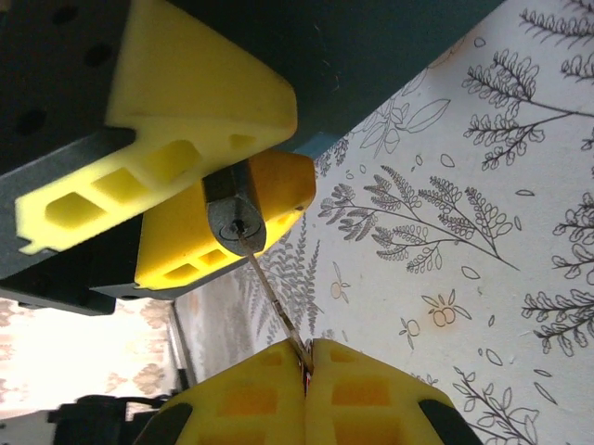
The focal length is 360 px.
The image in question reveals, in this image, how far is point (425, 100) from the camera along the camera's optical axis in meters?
0.130

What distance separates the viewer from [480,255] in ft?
0.343

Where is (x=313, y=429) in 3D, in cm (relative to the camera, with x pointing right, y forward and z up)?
(0.2, 5.6, -3.2)

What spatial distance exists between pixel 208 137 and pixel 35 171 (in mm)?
30

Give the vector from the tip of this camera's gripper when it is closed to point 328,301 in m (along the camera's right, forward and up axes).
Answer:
(0.013, 0.085, -0.003)

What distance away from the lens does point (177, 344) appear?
0.591 meters

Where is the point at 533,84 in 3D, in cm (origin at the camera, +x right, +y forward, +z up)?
(6.2, 9.4, 3.6)

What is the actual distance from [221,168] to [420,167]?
7.8 cm

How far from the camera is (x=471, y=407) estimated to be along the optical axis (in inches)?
4.02

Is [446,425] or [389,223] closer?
[446,425]

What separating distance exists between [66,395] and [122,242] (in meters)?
0.746

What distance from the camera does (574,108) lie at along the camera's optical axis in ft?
0.278

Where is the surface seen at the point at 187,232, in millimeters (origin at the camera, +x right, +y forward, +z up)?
(-33, 106, -3)

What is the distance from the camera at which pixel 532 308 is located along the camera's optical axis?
90 mm

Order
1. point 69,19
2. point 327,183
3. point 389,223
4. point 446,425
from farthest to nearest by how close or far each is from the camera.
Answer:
point 327,183 > point 389,223 > point 69,19 > point 446,425

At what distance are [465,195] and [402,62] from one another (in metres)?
0.046

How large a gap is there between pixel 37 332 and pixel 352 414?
0.763 m

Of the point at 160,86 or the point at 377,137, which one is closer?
the point at 160,86

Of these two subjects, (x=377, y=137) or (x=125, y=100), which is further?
(x=377, y=137)

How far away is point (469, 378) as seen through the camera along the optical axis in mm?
104

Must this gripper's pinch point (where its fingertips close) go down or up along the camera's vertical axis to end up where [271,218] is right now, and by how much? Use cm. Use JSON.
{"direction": "up", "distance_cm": 3.7}

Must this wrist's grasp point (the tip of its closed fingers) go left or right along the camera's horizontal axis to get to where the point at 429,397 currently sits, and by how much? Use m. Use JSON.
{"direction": "right", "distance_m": 0.022}

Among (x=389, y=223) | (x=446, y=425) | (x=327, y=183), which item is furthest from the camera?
(x=327, y=183)

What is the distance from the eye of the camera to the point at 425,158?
0.419 feet

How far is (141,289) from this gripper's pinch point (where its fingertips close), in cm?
5.6

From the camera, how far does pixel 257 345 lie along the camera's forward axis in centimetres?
26.2

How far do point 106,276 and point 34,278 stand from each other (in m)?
0.018
